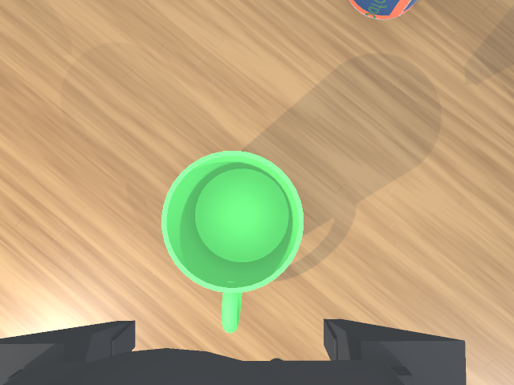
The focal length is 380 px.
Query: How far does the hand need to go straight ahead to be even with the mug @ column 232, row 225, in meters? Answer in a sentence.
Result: The along-axis distance from the fingertips to the mug @ column 232, row 225 works out to 0.164 m.
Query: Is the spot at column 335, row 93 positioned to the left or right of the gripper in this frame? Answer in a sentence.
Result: The spot at column 335, row 93 lies to the gripper's right.
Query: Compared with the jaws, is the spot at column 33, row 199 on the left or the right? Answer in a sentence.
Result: To line up with the spot at column 33, row 199, the gripper must shift left.
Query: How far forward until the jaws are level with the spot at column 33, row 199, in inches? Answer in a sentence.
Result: Along the tool axis, the spot at column 33, row 199 sits beyond the tool tip by 6.7 in.
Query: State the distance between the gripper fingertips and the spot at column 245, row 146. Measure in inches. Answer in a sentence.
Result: The Euclidean distance from the gripper fingertips to the spot at column 245, row 146 is 7.7 in.
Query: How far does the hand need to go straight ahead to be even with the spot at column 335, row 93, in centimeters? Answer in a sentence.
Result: The forward distance from the fingertips along the gripper's pointing direction to the spot at column 335, row 93 is 16.6 cm.
